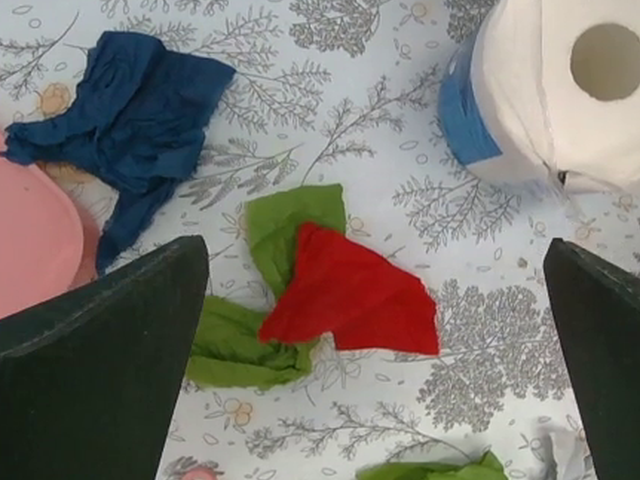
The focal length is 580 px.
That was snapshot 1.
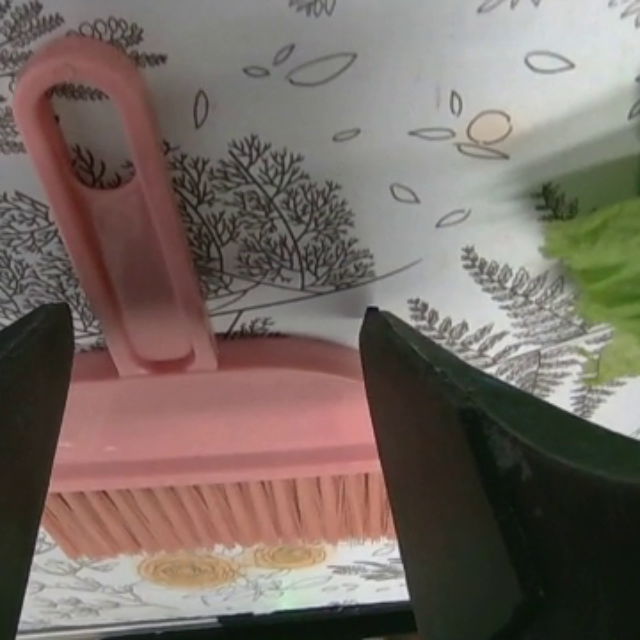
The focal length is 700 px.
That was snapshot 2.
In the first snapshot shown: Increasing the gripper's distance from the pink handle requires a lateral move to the right.
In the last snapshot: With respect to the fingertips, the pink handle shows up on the left side of the frame.
